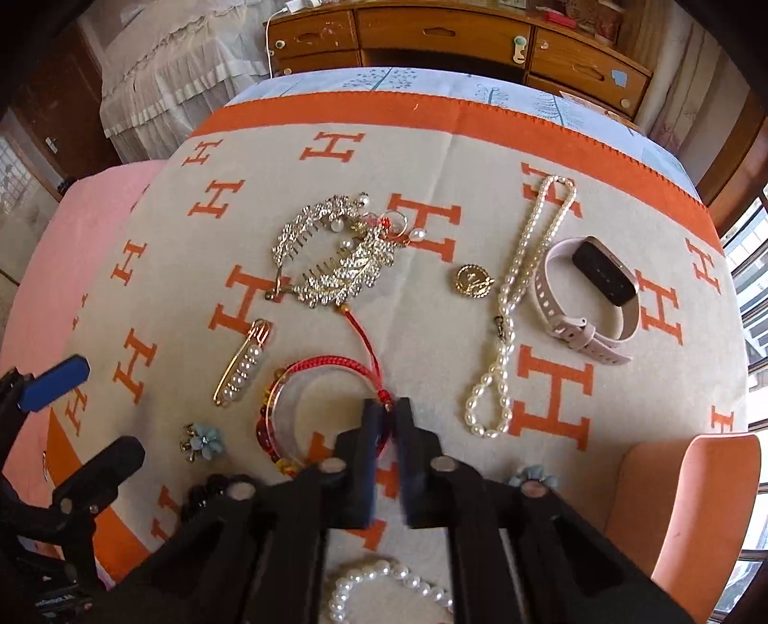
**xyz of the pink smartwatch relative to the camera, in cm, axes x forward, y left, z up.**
(13.9, -12.1, 2.1)

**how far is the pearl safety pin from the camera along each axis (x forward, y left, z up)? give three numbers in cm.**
(14.4, 7.6, -1.8)

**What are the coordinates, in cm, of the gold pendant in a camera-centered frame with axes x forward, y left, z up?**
(14.5, -4.5, 2.5)

